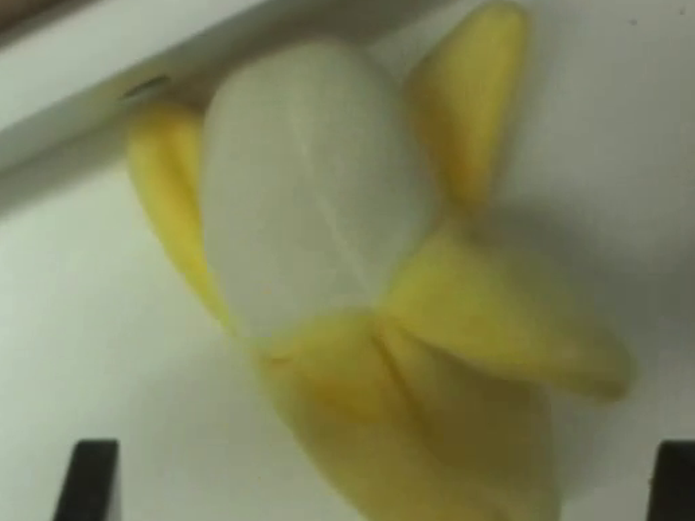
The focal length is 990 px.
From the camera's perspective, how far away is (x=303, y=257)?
186mm

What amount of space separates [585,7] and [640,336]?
8.1 centimetres

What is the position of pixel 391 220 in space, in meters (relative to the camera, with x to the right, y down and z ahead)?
(0.008, -0.007, 0.188)

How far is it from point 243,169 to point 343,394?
47mm

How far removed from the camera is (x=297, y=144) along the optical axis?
182mm

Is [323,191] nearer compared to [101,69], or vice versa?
[101,69]

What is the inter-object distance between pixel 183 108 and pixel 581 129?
98mm

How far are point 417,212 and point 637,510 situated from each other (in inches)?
4.83

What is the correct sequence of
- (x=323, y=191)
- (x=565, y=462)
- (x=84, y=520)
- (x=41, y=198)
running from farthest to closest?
(x=565, y=462), (x=41, y=198), (x=323, y=191), (x=84, y=520)

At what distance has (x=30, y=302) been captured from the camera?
232mm

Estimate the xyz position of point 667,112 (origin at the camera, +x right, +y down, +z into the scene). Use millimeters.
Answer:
(74, -34, 254)

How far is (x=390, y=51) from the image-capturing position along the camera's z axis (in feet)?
0.79

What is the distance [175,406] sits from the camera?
24.2 cm

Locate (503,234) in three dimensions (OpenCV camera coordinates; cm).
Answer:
(3.7, -0.6, 25.1)

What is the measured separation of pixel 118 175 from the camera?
231 millimetres

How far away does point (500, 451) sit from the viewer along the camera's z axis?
0.660 feet

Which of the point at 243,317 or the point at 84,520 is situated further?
the point at 243,317

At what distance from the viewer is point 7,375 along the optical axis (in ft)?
0.77

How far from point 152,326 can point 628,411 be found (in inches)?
4.83

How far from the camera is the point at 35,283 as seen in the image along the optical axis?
23.2 cm

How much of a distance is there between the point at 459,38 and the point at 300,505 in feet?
0.39

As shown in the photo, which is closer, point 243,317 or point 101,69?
point 101,69

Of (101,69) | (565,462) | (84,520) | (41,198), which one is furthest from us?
(565,462)
